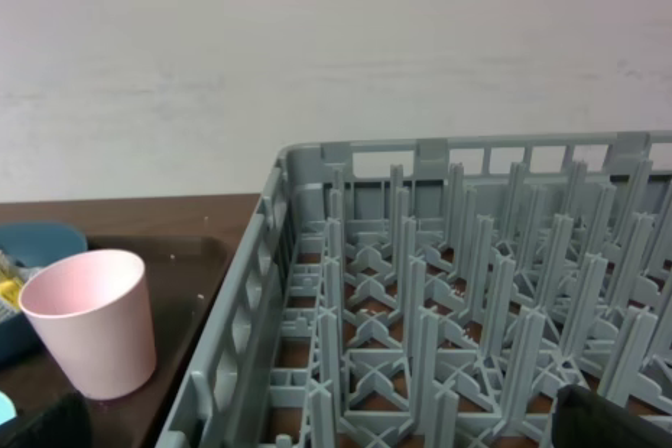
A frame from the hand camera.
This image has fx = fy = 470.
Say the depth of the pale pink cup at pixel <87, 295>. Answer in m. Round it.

Roughly 0.33 m

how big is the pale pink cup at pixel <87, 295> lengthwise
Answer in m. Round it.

Roughly 0.10 m

